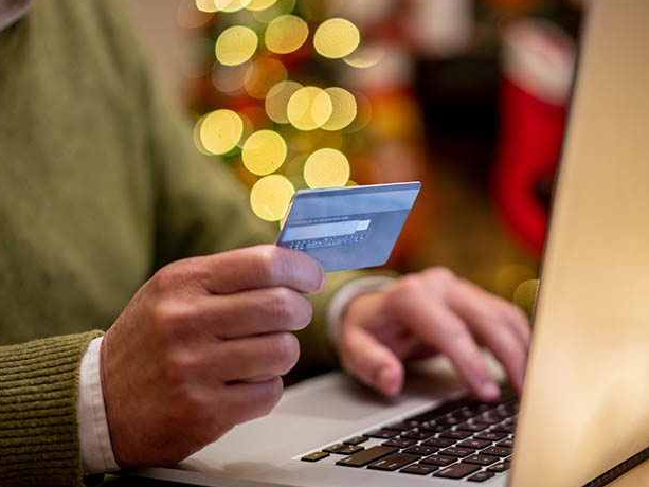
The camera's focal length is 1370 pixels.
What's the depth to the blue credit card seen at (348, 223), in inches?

31 in

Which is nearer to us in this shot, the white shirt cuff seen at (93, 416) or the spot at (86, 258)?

the white shirt cuff seen at (93, 416)

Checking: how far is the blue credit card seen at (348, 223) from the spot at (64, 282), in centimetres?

47 cm

